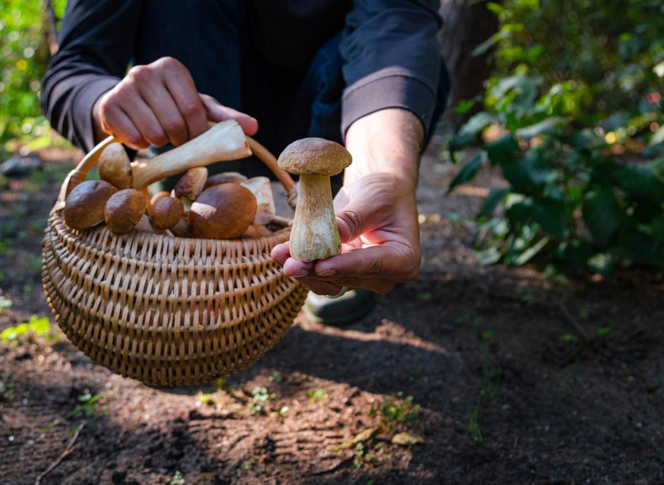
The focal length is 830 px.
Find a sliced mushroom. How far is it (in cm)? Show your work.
Position in the image: (262, 198)
Edge pixels: (256, 177), (268, 222)
Apparent size = sqrt((268 - 256)^2 + (222 - 177)^2) = 47 px
Actual size ≈ 5.8 cm
Depth = focal length * actual size / apparent size = 830 * 5.8 / 47 = 102.4 cm
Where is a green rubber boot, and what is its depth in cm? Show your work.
Position in the image: (338, 307)
Edge pixels: (304, 311), (373, 303)
Apparent size = sqrt((373 - 304)^2 + (311 - 303)^2) = 69 px
Actual size ≈ 11.8 cm
Depth = focal length * actual size / apparent size = 830 * 11.8 / 69 = 141.9 cm
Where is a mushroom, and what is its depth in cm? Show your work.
Position in the image: (315, 196)
Edge pixels: (315, 138), (315, 259)
Apparent size = 259 - 138 = 121 px
Actual size ≈ 12.1 cm
Depth = focal length * actual size / apparent size = 830 * 12.1 / 121 = 83.0 cm
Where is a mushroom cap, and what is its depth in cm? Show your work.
Position in the image: (315, 157)
Edge pixels: (279, 157), (352, 157)
Apparent size = 352 - 279 = 73 px
Actual size ≈ 7.2 cm
Depth = focal length * actual size / apparent size = 830 * 7.2 / 73 = 81.9 cm
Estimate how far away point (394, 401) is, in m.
1.181
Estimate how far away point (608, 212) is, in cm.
138.8
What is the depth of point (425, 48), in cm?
112.2
